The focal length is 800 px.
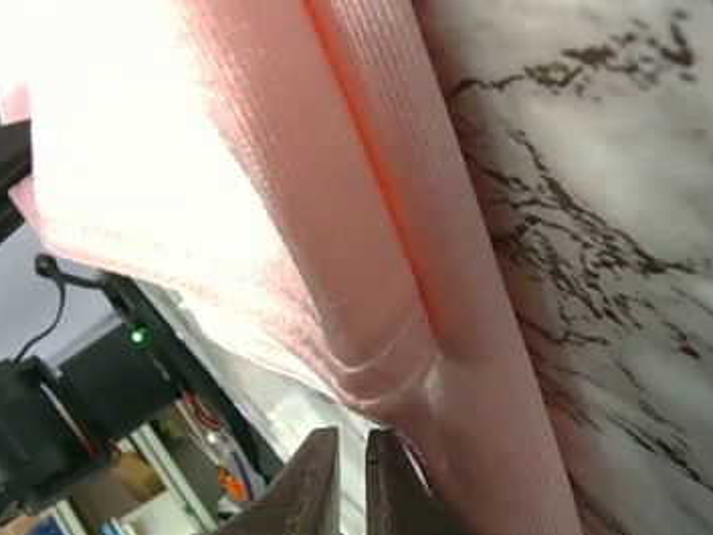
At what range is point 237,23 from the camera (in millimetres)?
68

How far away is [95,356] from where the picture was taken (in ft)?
1.622

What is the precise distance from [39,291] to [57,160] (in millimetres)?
692

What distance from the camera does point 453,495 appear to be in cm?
10.0

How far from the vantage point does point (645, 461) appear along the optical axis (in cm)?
7.3

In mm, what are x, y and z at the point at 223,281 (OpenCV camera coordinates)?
(-20, 2, 119)

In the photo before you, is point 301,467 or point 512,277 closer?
point 512,277

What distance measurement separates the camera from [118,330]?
50.7 centimetres

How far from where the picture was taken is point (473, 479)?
93 millimetres

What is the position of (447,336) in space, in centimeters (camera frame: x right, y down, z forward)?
(0.9, 0.7, 8.2)

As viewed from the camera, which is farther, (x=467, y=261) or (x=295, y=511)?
(x=295, y=511)

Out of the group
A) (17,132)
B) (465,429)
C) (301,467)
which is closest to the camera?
(465,429)

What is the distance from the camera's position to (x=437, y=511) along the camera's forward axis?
9.9cm

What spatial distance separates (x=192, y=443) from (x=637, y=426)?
2.594 m

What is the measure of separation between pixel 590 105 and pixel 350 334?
40 millimetres

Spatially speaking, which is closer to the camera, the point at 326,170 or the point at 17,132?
the point at 326,170

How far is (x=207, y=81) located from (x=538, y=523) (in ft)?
0.201

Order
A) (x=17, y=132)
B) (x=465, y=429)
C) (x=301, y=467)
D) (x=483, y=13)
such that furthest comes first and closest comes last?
(x=17, y=132) → (x=301, y=467) → (x=465, y=429) → (x=483, y=13)

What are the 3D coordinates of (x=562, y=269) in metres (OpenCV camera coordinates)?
(0.017, 0.000, 0.066)

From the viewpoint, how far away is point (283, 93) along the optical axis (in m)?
0.070

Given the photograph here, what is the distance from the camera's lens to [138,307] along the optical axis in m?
0.507
